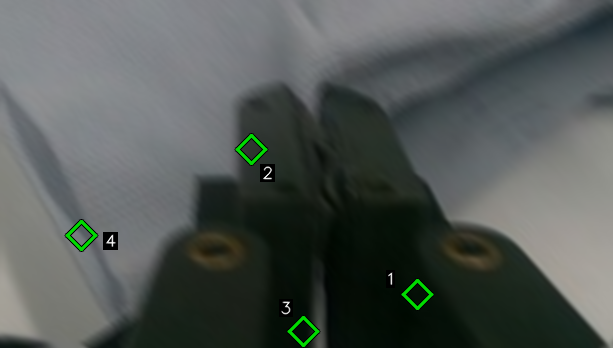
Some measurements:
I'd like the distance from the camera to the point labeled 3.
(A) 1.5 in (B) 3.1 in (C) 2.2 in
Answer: B
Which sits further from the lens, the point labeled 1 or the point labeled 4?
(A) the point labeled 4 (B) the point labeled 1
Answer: A
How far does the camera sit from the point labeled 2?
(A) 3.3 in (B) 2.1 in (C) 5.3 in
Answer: A
